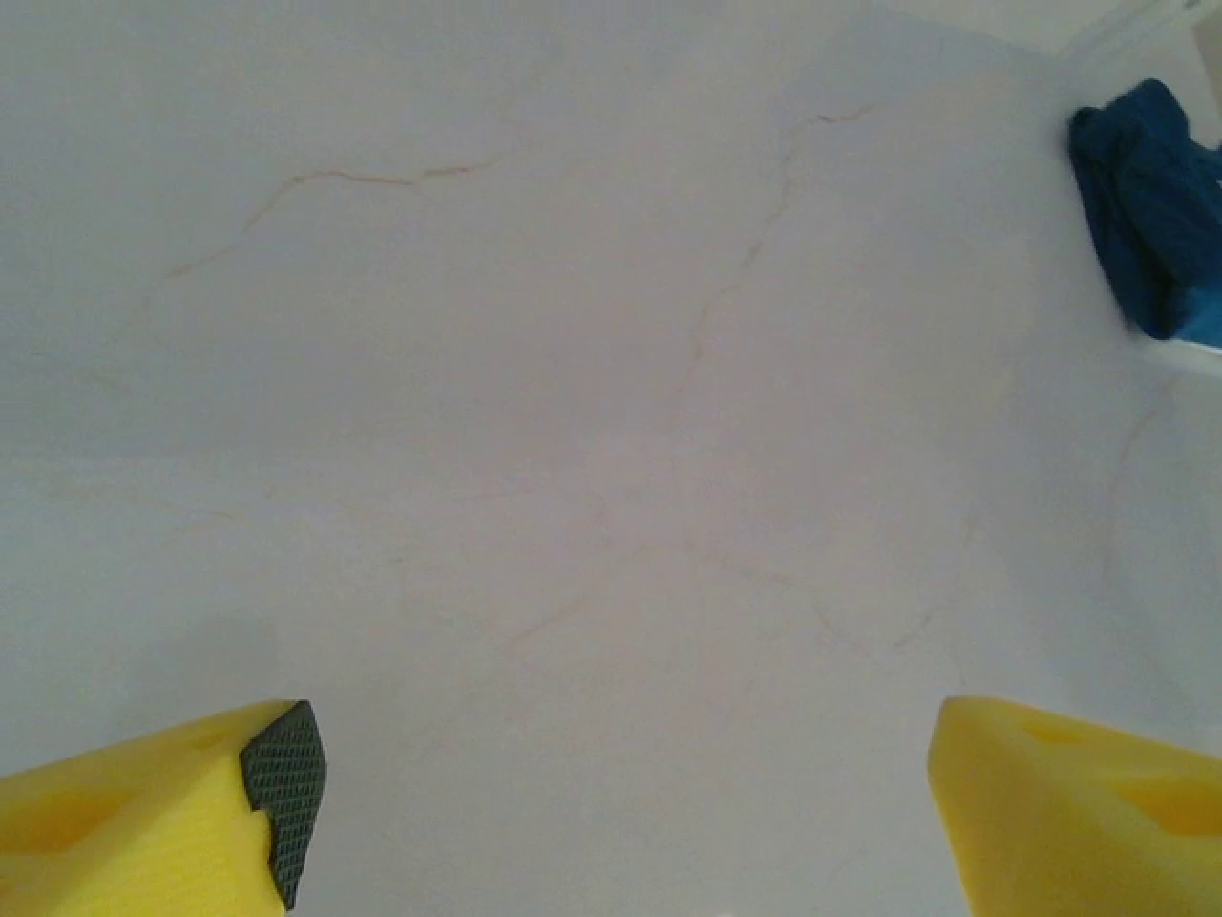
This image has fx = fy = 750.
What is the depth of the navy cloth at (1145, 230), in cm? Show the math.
Actual size ≈ 15.2 cm
Opposite edges: (1145, 83), (1145, 333)
Apparent size = 333 − 83 = 250 px
Depth = focal length × actual size ÷ apparent size = 750 × 15.2 ÷ 250 = 45.6 cm
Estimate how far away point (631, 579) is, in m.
0.265
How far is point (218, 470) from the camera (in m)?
0.213
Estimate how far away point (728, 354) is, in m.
0.309
